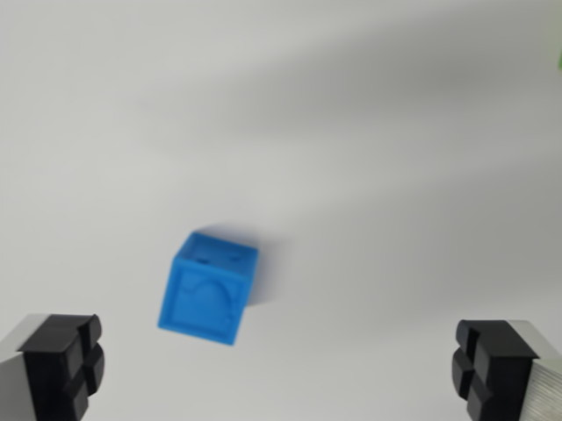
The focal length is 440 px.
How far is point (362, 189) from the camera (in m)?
0.327
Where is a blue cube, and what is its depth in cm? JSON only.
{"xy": [212, 276], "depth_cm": 29.4}
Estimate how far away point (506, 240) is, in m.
0.336
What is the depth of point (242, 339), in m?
0.366
